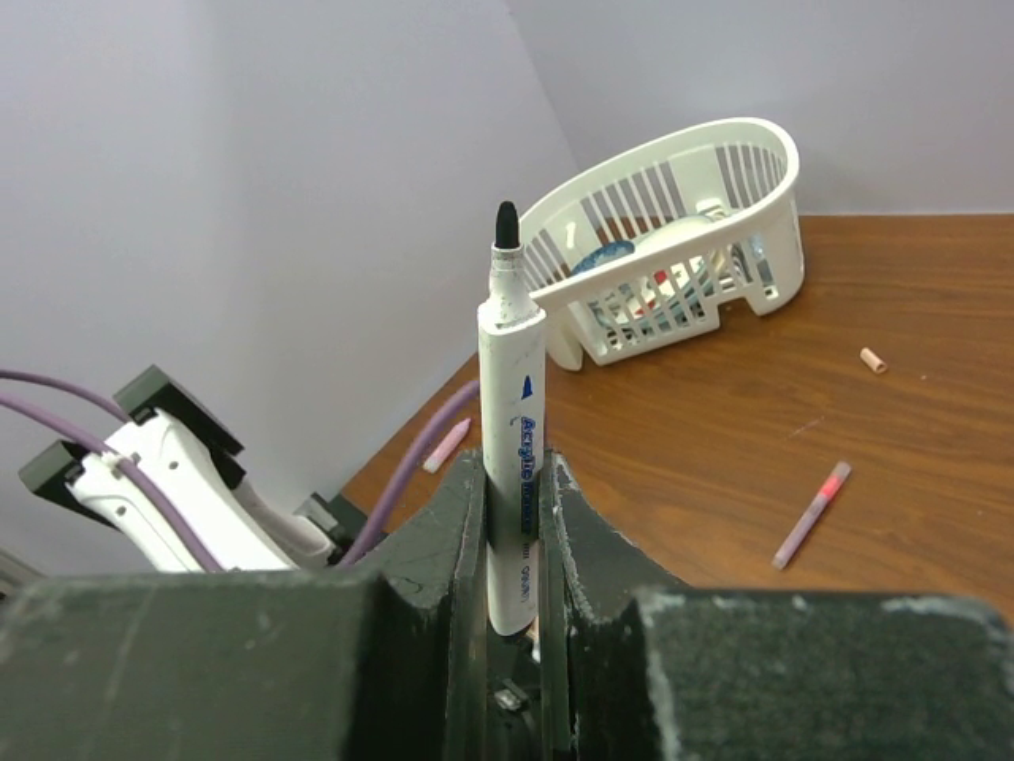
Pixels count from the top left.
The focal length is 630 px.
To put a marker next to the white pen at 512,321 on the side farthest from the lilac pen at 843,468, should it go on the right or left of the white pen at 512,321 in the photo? left
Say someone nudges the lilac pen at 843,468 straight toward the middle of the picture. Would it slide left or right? left
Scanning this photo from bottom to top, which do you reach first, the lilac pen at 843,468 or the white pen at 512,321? the lilac pen
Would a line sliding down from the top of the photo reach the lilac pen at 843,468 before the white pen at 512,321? no
